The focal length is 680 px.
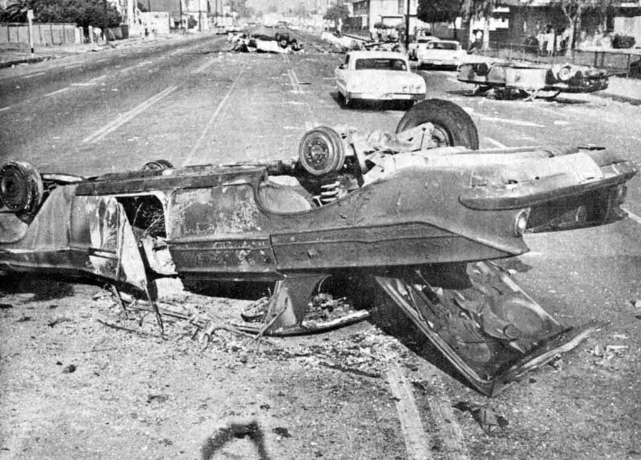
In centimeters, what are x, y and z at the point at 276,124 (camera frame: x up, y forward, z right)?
(238, 1527, -99)

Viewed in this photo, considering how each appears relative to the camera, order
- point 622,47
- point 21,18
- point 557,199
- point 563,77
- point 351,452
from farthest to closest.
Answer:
point 21,18
point 622,47
point 563,77
point 557,199
point 351,452

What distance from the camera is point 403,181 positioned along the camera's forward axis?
4027mm

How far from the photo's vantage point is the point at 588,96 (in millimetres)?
23766

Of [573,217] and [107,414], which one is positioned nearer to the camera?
[107,414]

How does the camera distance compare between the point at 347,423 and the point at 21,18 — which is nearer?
the point at 347,423

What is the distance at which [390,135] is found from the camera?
5461 millimetres

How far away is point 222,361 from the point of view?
14.4 ft

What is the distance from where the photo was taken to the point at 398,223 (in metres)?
4.05

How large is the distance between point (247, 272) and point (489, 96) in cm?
2036

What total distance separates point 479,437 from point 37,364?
279 cm

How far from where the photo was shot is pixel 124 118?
1630cm

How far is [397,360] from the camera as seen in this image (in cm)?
436

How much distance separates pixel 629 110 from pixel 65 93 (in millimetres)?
17467

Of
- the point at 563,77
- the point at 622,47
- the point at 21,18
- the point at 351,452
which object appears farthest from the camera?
the point at 21,18

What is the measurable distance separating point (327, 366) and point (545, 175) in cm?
177

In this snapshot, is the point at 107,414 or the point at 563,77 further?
the point at 563,77

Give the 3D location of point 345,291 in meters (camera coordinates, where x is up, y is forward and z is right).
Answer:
(-0.49, 5.46, 0.21)

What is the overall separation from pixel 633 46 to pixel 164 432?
48335mm

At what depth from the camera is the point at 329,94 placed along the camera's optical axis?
2259cm

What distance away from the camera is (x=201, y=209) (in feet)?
15.6

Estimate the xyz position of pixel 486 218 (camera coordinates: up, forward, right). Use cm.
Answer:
(7, 378, 92)

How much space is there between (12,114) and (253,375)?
1523 centimetres
